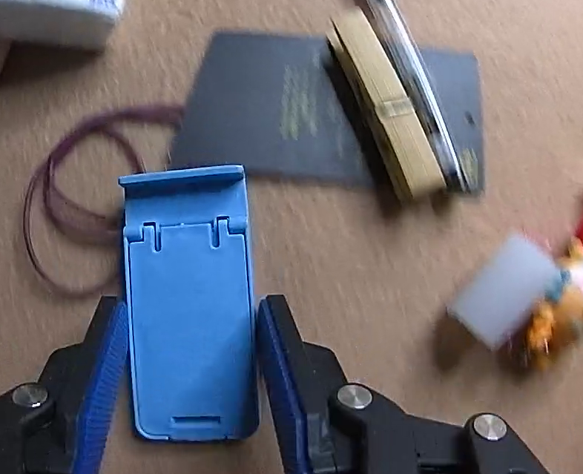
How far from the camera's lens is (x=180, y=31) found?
5.62 inches

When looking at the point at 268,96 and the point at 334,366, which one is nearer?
the point at 334,366

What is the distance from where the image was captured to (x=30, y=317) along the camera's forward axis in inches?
5.05

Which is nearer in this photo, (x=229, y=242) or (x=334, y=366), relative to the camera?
(x=334, y=366)

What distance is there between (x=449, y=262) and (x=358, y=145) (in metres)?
0.04

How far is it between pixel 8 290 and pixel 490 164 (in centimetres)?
16.3

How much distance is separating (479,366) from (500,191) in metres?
0.05

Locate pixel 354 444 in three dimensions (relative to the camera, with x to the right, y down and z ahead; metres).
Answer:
(0.013, 0.038, 0.078)

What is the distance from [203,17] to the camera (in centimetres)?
14.4

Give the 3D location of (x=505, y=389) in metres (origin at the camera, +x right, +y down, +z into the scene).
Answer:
(0.070, 0.048, 0.129)

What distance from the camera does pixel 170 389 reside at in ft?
0.40

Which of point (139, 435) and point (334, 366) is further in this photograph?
point (139, 435)

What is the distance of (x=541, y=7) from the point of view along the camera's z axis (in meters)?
0.15

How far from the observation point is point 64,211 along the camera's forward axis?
133 millimetres

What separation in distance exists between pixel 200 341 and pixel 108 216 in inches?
1.90

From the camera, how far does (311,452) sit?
75mm

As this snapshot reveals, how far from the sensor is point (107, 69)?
0.460ft

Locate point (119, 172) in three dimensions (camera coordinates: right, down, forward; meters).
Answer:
(-0.054, -0.020, 0.136)

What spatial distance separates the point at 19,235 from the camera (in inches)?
5.19

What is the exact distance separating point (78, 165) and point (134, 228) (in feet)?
0.11

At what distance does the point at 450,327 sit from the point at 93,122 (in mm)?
131
